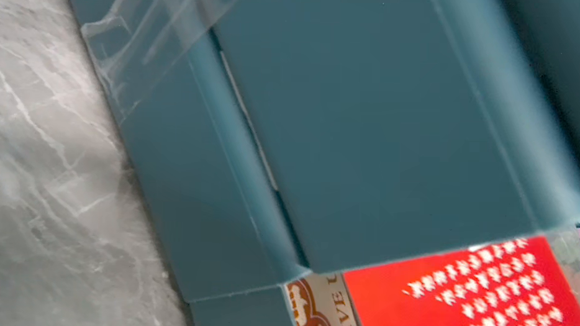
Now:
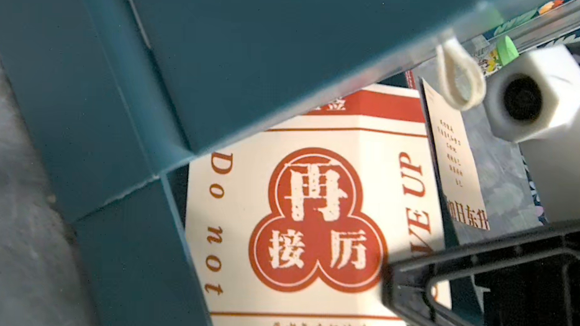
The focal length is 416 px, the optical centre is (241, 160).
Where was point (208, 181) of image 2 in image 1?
hidden
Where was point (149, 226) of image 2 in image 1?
[261, 309]
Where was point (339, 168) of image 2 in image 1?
moved
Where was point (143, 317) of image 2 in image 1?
out of view
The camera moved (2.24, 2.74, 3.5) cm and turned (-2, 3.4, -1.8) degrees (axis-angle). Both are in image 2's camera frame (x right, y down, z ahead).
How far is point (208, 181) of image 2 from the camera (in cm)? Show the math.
Same point in image 1: hidden, so can't triangulate
Estimated depth ≈ 15.9 cm
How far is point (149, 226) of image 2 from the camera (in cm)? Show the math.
Same point in image 1: (261, 309)
Lens distortion: small, but non-square pixels can throw off triangulation
Estimated depth ≈ 11.5 cm
